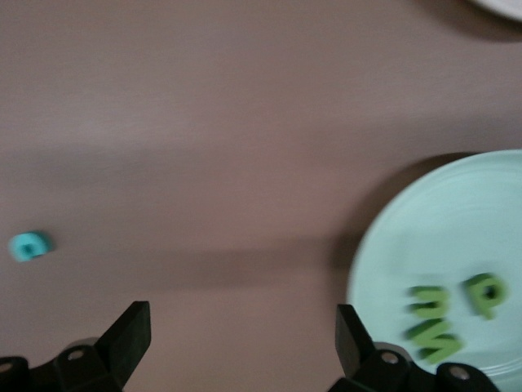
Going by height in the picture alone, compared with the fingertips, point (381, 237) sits higher.
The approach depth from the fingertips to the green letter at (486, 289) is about 7 cm.
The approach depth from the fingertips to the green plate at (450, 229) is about 7 cm.
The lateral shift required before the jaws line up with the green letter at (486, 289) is 18 cm to the right.
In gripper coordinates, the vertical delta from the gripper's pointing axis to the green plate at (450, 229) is 4 cm up.
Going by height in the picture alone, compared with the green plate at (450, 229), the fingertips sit lower.
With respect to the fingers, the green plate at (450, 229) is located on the right.
